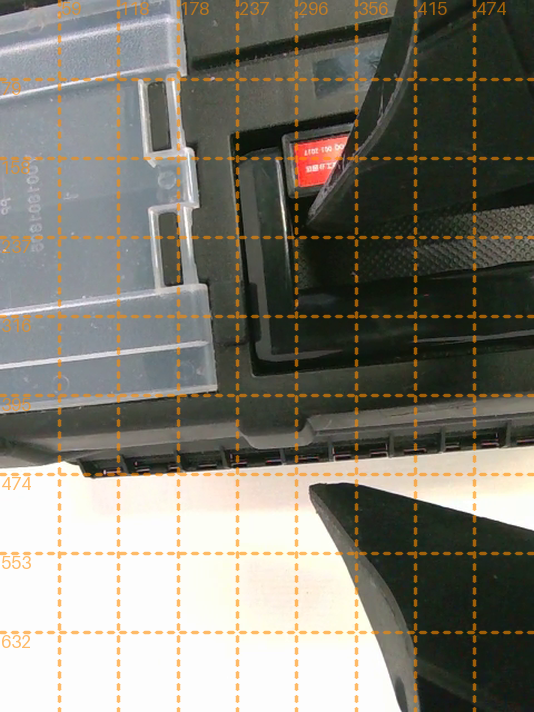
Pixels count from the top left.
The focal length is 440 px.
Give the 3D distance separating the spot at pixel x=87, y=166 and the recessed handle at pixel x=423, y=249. Approx. 11.3 cm.
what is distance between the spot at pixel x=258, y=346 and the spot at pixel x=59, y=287 Approx. 6.9 cm.
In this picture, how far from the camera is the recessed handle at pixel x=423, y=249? Approx. 13.2 cm.
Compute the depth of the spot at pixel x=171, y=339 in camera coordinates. Approx. 13.2 cm.
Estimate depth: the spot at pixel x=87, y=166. Approx. 14.5 cm.
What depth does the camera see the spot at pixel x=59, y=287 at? Approx. 14.0 cm.
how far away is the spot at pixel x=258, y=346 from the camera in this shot Approx. 13.0 cm.
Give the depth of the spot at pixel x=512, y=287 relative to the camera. Approx. 12.7 cm.
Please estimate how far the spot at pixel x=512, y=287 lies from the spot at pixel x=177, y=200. Approx. 10.5 cm.
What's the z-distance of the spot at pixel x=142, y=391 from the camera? Approx. 13.3 cm.
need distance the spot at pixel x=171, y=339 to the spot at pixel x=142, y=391 Approx. 1.8 cm.
